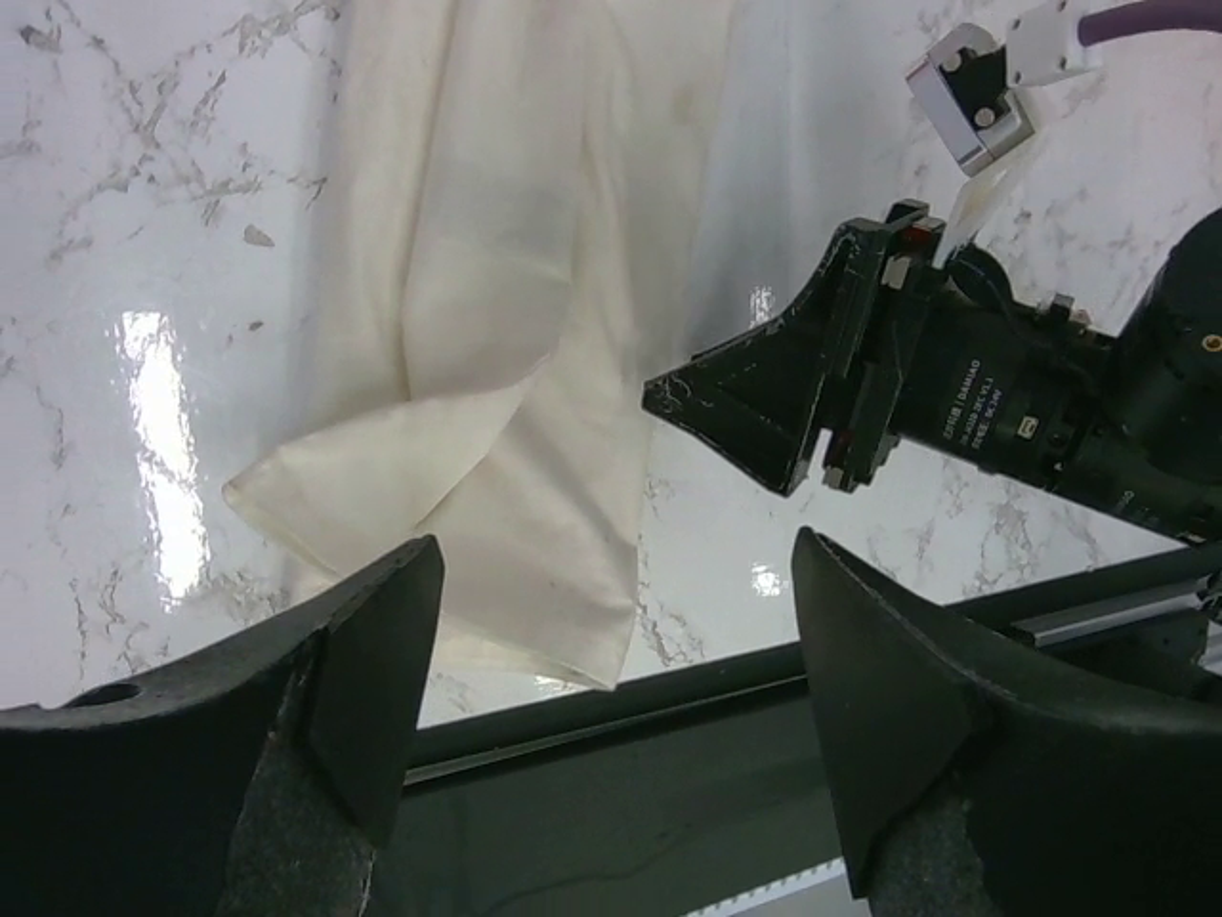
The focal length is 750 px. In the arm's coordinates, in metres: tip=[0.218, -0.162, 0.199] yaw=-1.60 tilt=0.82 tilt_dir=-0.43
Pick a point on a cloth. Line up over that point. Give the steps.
Cloth: at (524, 142)
Spot straight below the gripper: (456, 453)
Error right in the picture ≈ 0.034 m
Error up in the picture ≈ 0.128 m
Picture right, in the arm's axes = (cos(yaw), sin(yaw)) = (cos(-1.60), sin(-1.60)) = (-0.029, -1.000)
Picture up, in the arm's axes = (-sin(yaw), cos(yaw)) = (1.000, -0.029)
Move = error right × picture right + error up × picture up = 0.034 × (-0.029, -1.000) + 0.128 × (1.000, -0.029) = (0.127, -0.038) m
Goal = tip + move = (0.218, -0.162) + (0.127, -0.038) = (0.345, -0.200) m
Distance to move = √(0.127² + (-0.038)²) = 0.133 m
Lined up before moving (within 0.02 m)? 0.133 ≥ 0.02, so no
